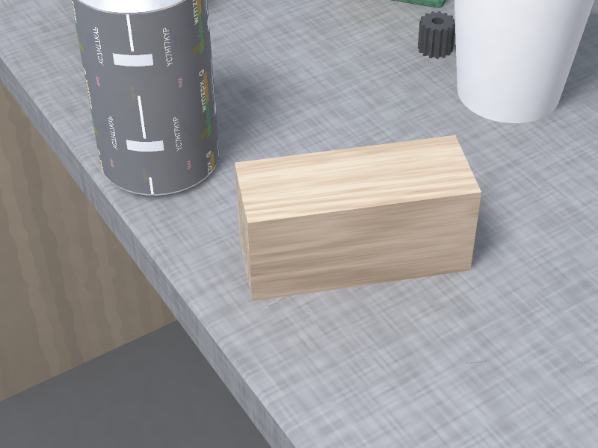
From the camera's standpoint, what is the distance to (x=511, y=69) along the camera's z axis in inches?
23.49

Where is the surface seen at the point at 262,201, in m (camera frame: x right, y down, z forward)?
(-0.017, -0.011, 0.503)

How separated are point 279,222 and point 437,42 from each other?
22.5 cm

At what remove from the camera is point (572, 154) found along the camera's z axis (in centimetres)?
60.6

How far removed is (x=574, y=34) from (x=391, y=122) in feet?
0.371

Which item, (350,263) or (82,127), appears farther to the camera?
(82,127)

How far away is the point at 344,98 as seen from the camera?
25.43 inches

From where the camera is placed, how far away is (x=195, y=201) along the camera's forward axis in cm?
58.1

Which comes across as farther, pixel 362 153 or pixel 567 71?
pixel 567 71

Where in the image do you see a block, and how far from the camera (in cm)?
[356,216], 50.2 cm

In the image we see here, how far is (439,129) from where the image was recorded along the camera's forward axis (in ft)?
2.047

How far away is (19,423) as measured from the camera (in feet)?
5.215

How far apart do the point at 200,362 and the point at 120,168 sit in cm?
112.6

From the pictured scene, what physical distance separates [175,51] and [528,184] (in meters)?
0.206

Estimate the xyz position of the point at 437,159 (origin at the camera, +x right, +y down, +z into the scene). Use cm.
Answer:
(6.7, -3.1, 52.3)

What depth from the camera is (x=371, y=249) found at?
51.9 centimetres

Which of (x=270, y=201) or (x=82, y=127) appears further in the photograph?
(x=82, y=127)

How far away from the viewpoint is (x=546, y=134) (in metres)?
0.619
